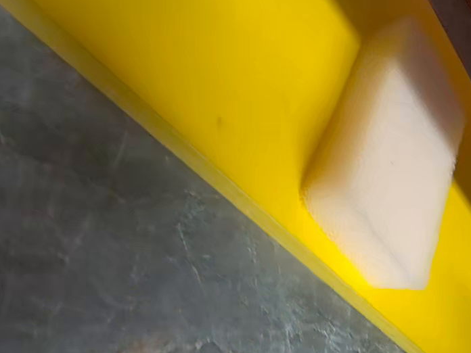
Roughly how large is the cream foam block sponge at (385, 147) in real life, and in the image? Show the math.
Real size ≈ 12.1 cm
Endpoints: (358, 269), (413, 22)
Size in the image = √((413 − 358)² + (269 − 22)²) = 253 px
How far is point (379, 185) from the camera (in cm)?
19.6
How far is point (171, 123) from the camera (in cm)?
15.4
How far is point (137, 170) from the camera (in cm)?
15.6
